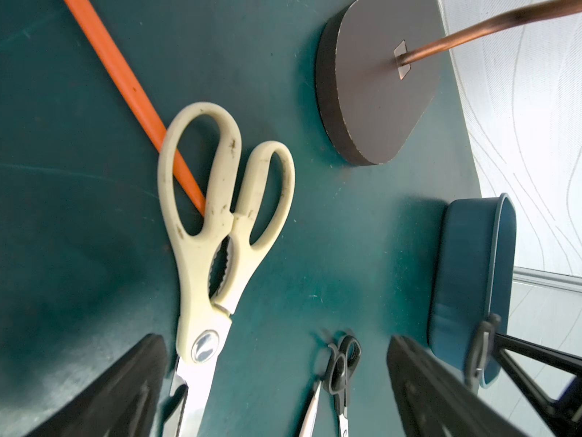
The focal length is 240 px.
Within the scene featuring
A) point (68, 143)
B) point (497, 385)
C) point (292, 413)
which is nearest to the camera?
point (68, 143)

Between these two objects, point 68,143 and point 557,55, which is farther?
point 557,55

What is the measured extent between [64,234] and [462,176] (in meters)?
0.517

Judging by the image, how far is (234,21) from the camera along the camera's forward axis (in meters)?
0.131

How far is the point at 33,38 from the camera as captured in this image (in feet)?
0.263

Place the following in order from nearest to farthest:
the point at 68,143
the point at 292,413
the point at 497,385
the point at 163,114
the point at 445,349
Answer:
the point at 68,143 < the point at 163,114 < the point at 292,413 < the point at 445,349 < the point at 497,385

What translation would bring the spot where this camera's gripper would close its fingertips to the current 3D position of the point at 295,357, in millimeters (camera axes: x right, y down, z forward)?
(8, 47, 85)

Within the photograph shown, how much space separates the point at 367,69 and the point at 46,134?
0.196m

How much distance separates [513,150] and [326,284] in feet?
1.556

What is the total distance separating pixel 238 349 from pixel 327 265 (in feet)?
0.289

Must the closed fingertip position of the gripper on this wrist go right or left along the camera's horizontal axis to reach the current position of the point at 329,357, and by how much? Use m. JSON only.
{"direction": "right", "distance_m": 0.036}

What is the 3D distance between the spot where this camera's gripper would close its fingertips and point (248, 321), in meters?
0.060

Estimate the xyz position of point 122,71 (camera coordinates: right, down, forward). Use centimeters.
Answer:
(-6.8, -5.5, 9.3)

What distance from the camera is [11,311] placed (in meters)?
0.082

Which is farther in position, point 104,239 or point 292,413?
point 292,413

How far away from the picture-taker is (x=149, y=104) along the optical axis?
10.1cm

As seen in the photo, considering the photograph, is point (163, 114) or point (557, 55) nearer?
point (163, 114)

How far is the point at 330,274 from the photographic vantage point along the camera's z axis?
0.202m

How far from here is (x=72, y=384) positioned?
0.312 ft

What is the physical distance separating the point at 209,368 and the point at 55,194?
10.2 cm

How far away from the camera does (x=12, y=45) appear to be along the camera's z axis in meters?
0.077

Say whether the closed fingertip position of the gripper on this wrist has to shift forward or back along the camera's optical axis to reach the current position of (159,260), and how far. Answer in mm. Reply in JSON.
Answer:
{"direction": "forward", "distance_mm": 18}

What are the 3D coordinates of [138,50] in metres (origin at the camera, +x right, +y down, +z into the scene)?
(-0.067, -0.069, 0.102)

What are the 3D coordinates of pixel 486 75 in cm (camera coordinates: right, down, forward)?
(29.5, -20.2, 38.1)

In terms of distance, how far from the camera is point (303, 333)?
18.5cm

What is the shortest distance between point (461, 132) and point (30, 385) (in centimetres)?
54.0

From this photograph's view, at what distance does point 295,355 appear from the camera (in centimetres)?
18.1
